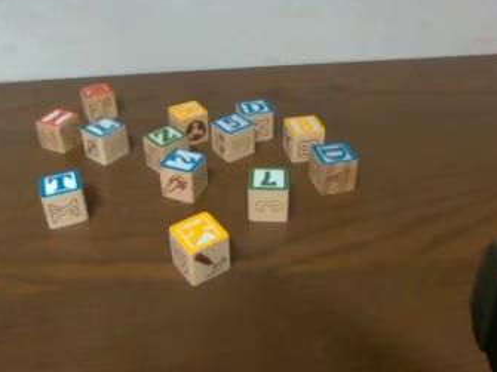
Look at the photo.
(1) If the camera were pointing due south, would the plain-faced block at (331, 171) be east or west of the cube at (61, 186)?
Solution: west
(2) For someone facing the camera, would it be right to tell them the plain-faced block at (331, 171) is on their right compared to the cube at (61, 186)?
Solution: no
